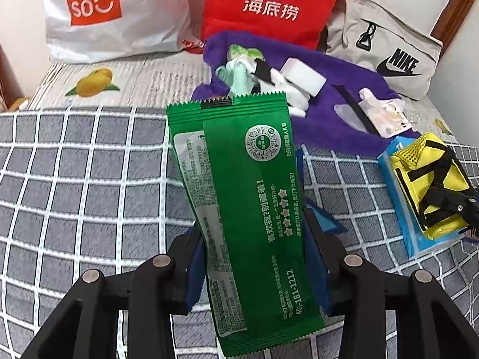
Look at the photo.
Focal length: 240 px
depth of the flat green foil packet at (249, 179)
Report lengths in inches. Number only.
4.0
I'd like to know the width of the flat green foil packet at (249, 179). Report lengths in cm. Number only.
4.5
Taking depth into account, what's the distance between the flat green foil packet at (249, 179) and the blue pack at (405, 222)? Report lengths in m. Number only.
0.263
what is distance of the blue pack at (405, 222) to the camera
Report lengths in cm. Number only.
26.0
